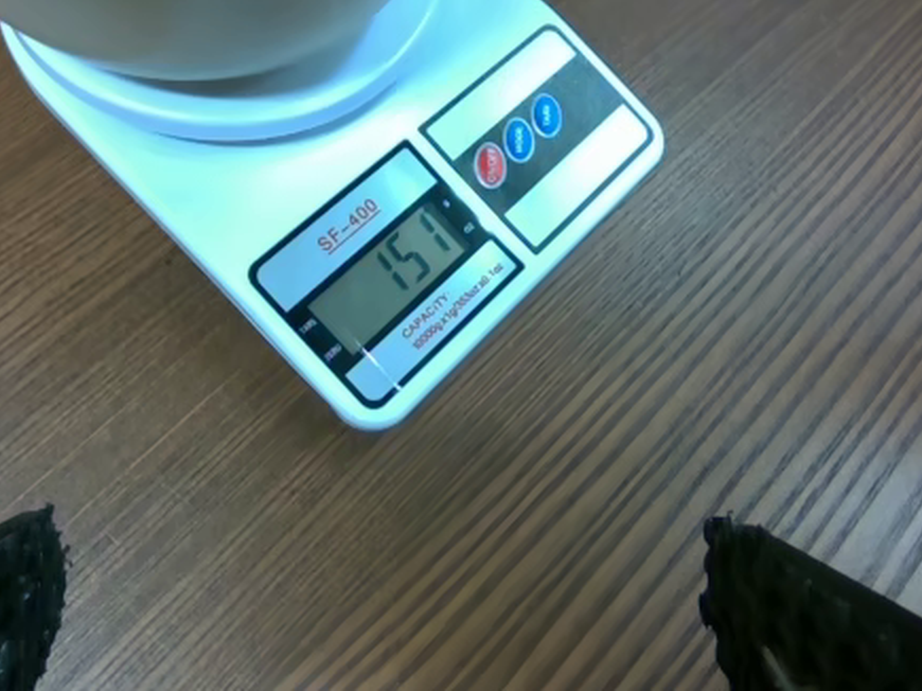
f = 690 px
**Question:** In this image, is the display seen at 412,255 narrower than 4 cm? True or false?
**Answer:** True

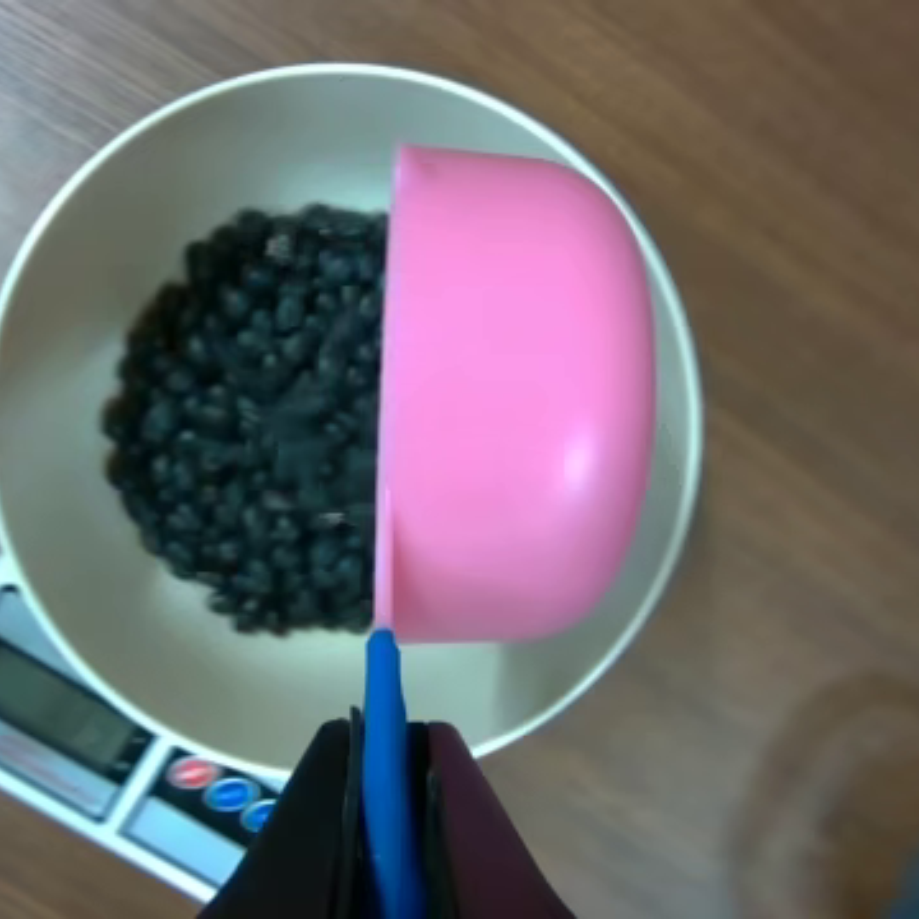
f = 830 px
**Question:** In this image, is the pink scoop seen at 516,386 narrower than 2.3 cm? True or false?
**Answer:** False

